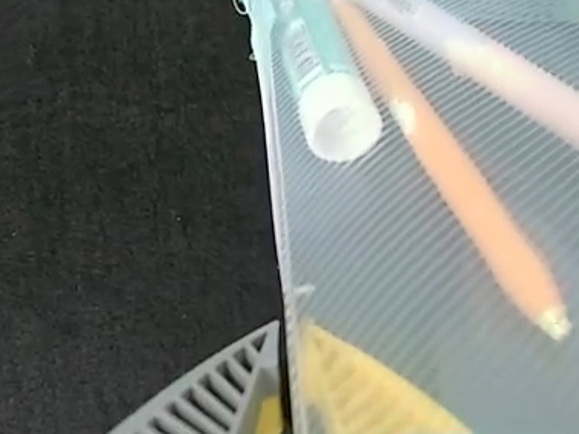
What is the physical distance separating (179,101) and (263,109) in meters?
0.029

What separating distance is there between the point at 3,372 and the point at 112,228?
0.063 m

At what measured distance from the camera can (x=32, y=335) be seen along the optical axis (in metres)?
0.234

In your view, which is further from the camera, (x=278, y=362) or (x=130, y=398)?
(x=130, y=398)

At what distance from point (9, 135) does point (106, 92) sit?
0.033 m

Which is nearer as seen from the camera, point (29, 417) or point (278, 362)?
point (278, 362)

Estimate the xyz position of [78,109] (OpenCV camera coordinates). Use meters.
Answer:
(-0.064, -0.033, 0.218)

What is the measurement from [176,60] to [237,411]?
0.445 feet

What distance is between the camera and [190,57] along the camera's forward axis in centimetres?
21.3

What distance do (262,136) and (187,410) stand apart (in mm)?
124

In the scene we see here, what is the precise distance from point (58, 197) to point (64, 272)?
0.080 feet

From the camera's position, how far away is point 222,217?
0.222 meters

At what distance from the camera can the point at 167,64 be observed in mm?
214

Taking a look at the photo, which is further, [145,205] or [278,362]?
[145,205]

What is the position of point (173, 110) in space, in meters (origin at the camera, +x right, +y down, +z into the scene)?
(-0.036, -0.033, 0.216)

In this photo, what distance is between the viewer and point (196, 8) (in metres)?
0.210

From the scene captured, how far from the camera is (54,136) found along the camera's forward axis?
0.221 meters

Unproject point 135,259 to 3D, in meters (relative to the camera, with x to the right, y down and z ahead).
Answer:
(-0.050, 0.014, 0.227)

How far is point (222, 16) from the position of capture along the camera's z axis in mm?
210

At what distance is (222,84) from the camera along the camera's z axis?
0.214m

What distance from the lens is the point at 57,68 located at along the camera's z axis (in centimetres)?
21.6
